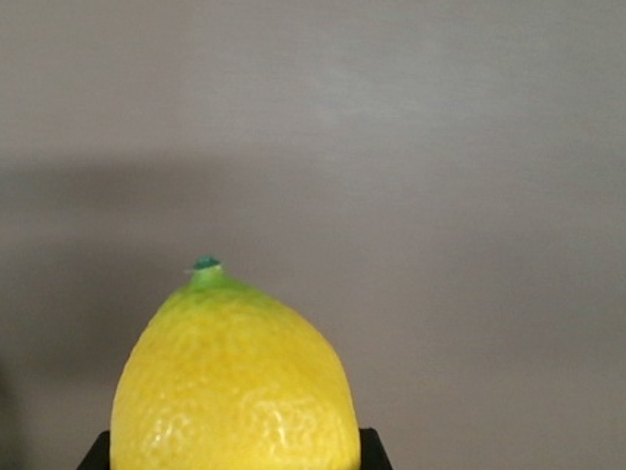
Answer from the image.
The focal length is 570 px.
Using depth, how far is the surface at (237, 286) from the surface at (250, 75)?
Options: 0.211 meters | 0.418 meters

0.211 meters

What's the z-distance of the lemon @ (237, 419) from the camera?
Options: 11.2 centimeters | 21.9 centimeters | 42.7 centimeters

11.2 centimeters

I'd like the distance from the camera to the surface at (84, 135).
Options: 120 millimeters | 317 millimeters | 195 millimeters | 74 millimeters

317 millimeters

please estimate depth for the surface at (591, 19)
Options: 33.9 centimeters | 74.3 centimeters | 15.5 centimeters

33.9 centimeters

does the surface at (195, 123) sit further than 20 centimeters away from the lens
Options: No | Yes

Yes

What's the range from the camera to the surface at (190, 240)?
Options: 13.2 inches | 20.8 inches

13.2 inches

